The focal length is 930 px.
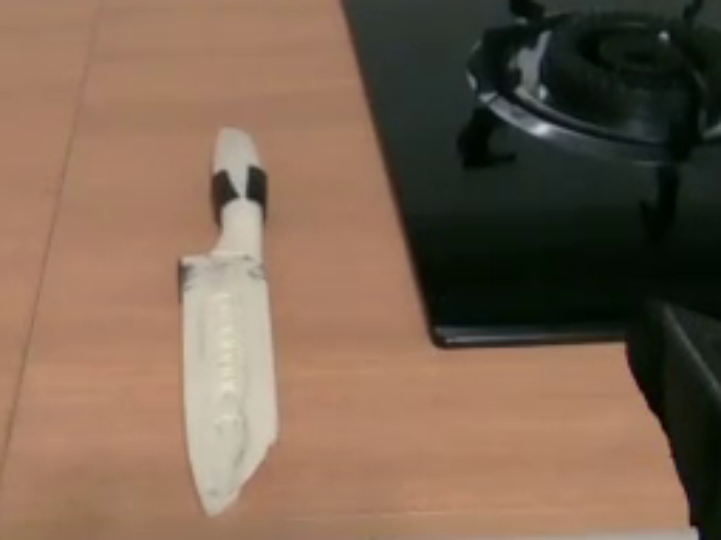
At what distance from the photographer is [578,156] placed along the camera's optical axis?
0.560 m

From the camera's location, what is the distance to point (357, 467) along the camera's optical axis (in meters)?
0.383

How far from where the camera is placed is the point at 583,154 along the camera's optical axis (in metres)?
0.563

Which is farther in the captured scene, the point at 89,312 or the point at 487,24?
the point at 487,24

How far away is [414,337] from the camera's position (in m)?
0.439

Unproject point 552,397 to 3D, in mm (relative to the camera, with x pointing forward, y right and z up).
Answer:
(422, 82, -56)

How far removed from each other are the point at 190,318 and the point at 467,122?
236mm

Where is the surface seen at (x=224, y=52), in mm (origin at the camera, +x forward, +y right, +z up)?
(630, -93, 146)

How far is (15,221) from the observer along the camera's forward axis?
0.479 meters

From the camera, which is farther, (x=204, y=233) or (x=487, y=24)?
(x=487, y=24)

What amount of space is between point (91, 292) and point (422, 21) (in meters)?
0.337

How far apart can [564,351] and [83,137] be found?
29.9cm

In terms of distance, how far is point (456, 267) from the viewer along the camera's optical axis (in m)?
0.477

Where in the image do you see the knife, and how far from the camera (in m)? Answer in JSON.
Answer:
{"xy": [230, 349], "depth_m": 0.404}

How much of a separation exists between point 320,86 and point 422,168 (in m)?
0.107

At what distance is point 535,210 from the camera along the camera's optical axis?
51.9cm

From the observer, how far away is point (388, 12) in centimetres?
67.4
